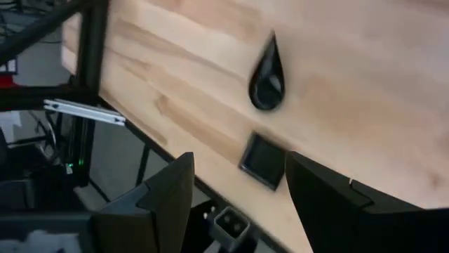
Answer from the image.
Query: If the robot picked up the square black plate at (262, 162) and carried it over to the glossy black teardrop plate at (267, 86), would it move up or down in the image? Answer in JSON.
Result: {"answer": "up"}
Query: gripper right or left of the square black plate at (262, 162)? Answer in JSON.
Result: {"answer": "left"}
Query: gripper right or left of the glossy black teardrop plate at (267, 86)? Answer in JSON.
Result: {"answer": "left"}
